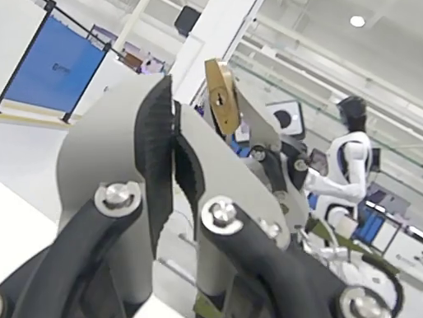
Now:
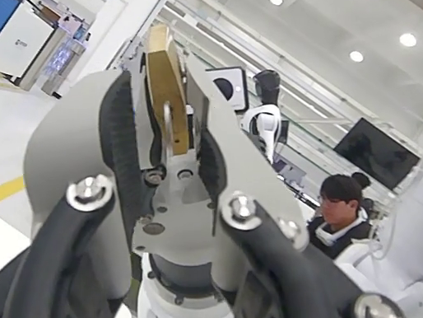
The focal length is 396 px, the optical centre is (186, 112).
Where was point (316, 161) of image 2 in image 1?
[421, 190]
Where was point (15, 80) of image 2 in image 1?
hidden
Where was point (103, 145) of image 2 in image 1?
moved
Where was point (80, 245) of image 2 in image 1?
on the gripper
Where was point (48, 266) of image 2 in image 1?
on the gripper
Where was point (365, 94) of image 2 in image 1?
out of view
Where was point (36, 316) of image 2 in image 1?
on the gripper
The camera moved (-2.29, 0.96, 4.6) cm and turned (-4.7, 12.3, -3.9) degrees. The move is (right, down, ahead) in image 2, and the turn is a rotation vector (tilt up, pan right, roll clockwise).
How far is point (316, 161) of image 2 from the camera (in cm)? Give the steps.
In image 1: (421, 190)
Lens distortion: too large to triangulate
Estimated depth ≈ 574.9 cm
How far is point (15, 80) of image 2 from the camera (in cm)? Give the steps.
In image 1: hidden, so can't triangulate
Estimated depth ≈ 528.6 cm
